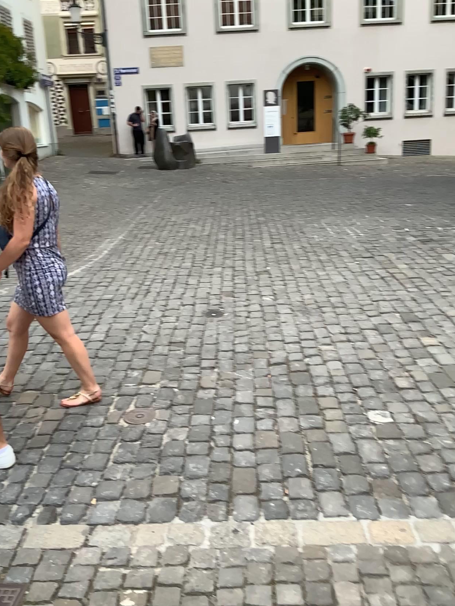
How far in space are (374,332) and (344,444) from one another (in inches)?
62.9

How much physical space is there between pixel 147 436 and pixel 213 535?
2.84ft

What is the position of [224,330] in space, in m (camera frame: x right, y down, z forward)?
(-0.03, 0.22, 4.67)

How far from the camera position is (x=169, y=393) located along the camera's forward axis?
12.0ft

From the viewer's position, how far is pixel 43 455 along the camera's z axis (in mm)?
3032

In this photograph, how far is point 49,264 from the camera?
331 cm

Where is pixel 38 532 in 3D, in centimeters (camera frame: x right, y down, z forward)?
(-80, 98, 249)

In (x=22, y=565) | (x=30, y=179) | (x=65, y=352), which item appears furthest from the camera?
(x=65, y=352)

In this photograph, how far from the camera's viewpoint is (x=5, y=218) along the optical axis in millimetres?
2970

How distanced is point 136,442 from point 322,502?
3.46ft

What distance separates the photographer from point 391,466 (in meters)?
2.87

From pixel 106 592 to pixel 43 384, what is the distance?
192 centimetres

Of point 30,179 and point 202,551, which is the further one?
point 30,179

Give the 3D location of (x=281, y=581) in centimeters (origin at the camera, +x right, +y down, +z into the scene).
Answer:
(20, 104, 220)

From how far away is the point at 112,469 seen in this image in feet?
9.55

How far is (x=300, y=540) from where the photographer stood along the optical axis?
2.41 m

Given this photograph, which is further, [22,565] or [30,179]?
[30,179]

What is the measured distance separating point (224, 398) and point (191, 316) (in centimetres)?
149

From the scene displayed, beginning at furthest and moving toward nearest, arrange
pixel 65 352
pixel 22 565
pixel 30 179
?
pixel 65 352 > pixel 30 179 > pixel 22 565

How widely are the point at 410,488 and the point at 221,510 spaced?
88 cm

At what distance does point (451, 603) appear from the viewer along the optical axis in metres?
2.08

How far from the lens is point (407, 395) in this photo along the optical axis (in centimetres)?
353
